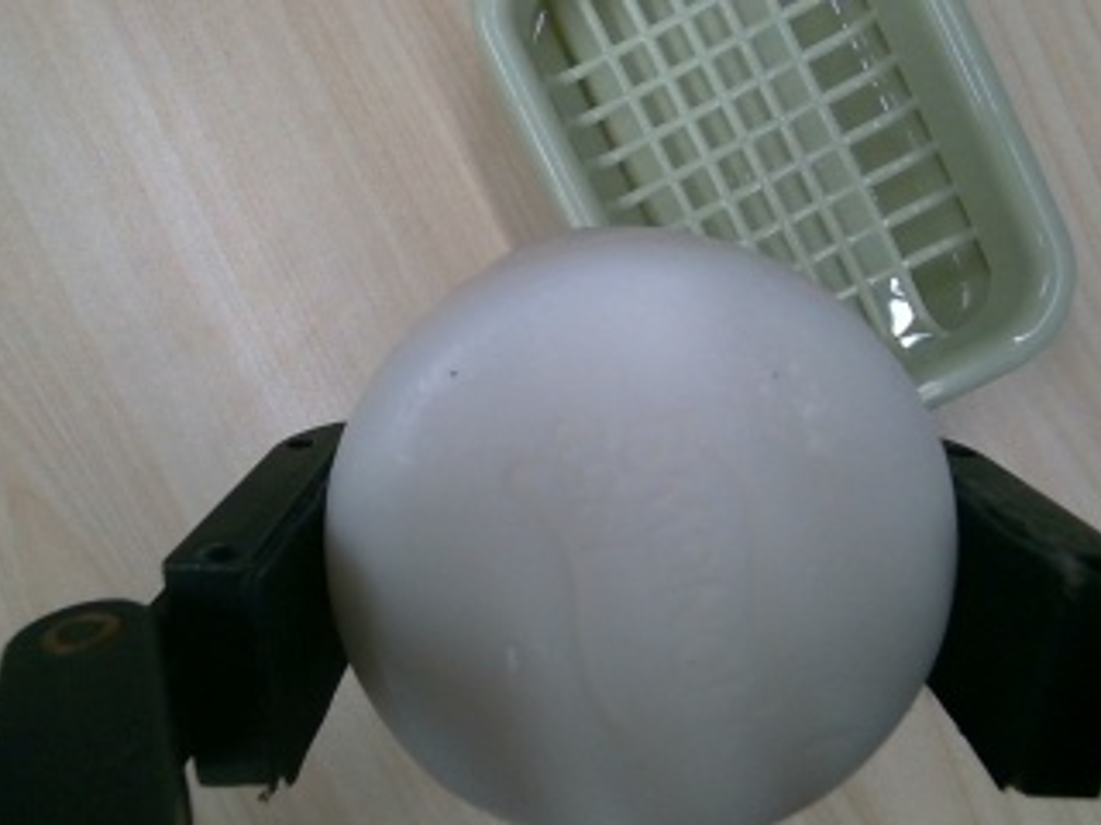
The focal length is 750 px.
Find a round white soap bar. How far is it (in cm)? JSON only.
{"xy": [641, 507], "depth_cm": 6.6}
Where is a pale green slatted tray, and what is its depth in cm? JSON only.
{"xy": [793, 128], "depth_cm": 16.2}
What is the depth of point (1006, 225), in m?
0.147
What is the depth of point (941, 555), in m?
0.074
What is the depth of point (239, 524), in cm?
7.2
